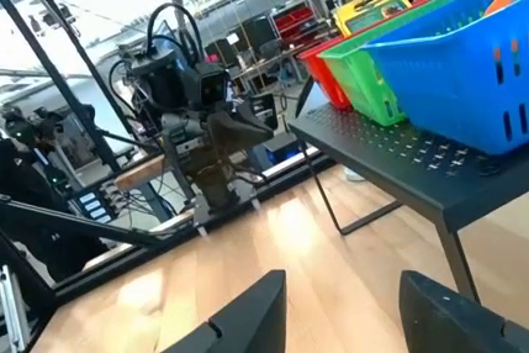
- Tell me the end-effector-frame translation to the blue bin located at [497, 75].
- 60 mm to the right, 54 mm up and 65 mm forward
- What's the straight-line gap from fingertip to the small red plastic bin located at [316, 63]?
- 289 mm
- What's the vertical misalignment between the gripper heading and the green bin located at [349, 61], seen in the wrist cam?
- 61 mm up
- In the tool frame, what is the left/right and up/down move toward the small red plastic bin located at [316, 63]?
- 6 mm to the left and 61 mm up
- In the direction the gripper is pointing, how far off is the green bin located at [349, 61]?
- 174 mm
